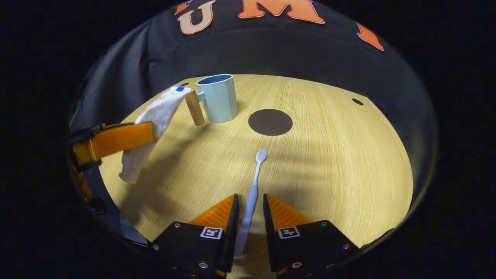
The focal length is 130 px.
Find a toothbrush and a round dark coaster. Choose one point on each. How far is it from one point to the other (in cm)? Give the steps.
Toothbrush: pixel (254, 182), depth ≈ 15.1 cm
Round dark coaster: pixel (270, 121), depth ≈ 23.8 cm
Gap across the image ≈ 10.9 cm
Depth gap = 23.8 - 15.1 = 8.7 cm
Total distance = √(gap across the image² + depth gap²) = √(10.9² + 8.7²) = 13.9 cm
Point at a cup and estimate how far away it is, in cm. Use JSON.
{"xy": [217, 99], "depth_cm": 20.3}
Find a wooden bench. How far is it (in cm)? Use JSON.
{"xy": [329, 155], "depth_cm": 17.2}
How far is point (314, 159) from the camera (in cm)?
17.1
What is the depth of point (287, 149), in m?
0.189
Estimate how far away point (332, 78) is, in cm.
37.0
